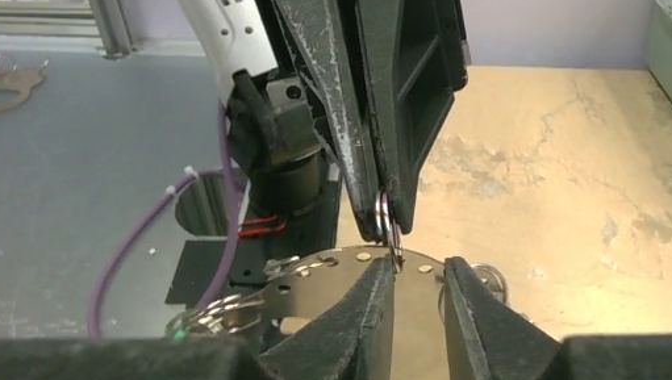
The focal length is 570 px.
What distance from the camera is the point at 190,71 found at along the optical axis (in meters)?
0.728

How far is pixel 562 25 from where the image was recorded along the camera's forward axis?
70.4 cm

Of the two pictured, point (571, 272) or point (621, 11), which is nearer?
point (571, 272)

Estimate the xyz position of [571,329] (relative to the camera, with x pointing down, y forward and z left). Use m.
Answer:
(0.114, 0.447, -0.190)

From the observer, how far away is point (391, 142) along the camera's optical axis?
0.509 ft

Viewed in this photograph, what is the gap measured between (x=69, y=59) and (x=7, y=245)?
0.994 feet

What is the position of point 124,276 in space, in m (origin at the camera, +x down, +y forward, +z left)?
(0.071, 0.512, 0.172)

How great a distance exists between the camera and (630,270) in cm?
48.2

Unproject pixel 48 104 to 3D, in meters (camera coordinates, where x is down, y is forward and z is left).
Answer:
(-0.098, 0.691, 0.319)

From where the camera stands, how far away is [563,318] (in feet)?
1.494

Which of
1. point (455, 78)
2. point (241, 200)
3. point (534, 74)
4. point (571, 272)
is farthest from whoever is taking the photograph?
point (534, 74)

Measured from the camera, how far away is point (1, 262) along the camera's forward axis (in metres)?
0.532

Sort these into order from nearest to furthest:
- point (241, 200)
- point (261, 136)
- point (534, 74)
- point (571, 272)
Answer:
point (261, 136), point (571, 272), point (241, 200), point (534, 74)

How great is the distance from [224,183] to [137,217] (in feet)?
0.270

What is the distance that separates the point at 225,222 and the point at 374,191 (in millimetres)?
407

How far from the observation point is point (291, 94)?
1.476 ft

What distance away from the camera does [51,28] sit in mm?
823

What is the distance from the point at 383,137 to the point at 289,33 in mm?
46

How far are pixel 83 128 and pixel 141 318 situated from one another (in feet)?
0.892

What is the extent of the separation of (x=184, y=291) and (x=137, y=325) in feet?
0.137

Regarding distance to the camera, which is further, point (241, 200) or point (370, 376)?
point (241, 200)

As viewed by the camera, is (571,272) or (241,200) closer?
(571,272)

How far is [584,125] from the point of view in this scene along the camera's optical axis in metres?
0.628
